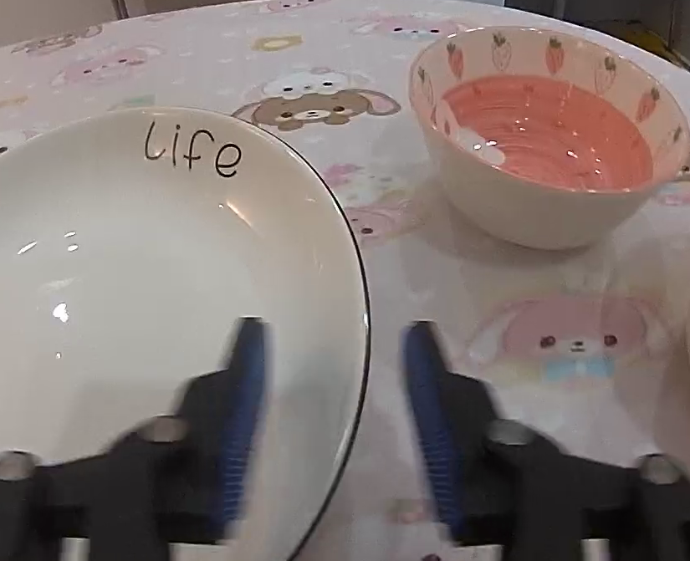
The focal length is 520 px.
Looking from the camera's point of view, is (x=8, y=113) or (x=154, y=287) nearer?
(x=154, y=287)

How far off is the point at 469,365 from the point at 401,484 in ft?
0.169

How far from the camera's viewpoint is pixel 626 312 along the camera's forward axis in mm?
193

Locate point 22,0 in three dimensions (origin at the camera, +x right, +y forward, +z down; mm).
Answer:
(-1128, 1322, -927)

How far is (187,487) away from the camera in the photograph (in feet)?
0.244

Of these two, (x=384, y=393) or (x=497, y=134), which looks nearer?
(x=384, y=393)

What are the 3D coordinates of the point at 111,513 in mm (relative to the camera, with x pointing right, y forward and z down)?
(-32, 62, 34)

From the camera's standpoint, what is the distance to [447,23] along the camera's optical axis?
1.157ft

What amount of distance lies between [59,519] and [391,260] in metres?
0.170

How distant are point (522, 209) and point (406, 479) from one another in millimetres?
100

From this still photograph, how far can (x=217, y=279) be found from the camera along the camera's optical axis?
0.178m

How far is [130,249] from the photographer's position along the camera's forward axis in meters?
0.190

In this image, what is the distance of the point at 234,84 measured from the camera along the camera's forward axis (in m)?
0.308

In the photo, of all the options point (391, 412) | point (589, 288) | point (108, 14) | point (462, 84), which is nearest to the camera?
point (391, 412)

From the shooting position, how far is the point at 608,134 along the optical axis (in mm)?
221

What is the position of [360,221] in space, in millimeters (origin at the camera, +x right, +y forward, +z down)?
(7, 231, -27)

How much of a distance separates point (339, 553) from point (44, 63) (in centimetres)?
42.1

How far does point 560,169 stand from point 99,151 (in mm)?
212

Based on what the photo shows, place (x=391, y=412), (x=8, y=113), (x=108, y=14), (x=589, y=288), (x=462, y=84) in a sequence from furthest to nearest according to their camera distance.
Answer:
(x=108, y=14)
(x=8, y=113)
(x=462, y=84)
(x=589, y=288)
(x=391, y=412)

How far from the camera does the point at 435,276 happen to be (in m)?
0.211

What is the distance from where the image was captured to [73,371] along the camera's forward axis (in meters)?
0.172

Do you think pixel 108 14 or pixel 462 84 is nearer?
pixel 462 84

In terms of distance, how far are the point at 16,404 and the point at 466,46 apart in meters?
0.250
